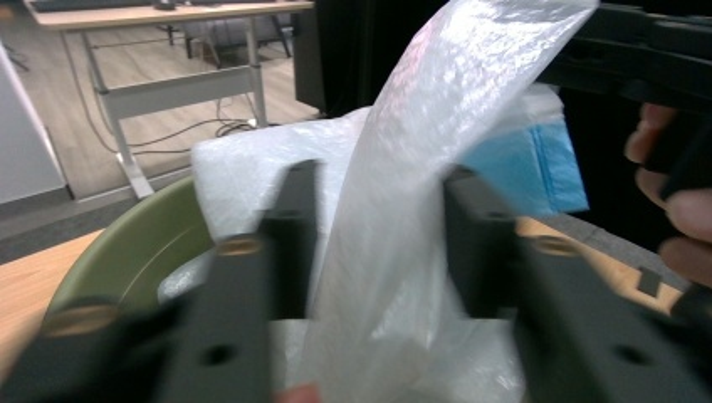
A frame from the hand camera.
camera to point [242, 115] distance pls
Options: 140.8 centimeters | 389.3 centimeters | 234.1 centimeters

234.1 centimeters

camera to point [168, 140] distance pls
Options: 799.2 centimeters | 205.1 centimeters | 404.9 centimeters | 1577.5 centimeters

205.1 centimeters

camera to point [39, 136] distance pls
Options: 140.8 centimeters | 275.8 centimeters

140.8 centimeters

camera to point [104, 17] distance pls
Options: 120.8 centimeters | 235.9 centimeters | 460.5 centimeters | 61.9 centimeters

120.8 centimeters

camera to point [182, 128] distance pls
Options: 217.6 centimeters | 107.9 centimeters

217.6 centimeters

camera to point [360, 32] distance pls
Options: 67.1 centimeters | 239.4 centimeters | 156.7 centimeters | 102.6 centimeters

156.7 centimeters

